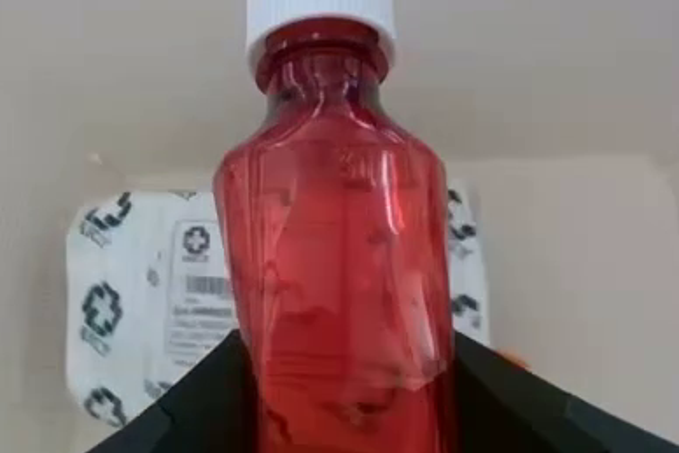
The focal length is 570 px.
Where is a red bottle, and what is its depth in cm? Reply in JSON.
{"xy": [335, 278], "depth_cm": 8.2}
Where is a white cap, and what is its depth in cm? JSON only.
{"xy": [322, 6], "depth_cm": 9.1}
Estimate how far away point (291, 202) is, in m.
0.09
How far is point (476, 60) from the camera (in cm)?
24.9
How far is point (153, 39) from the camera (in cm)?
24.4
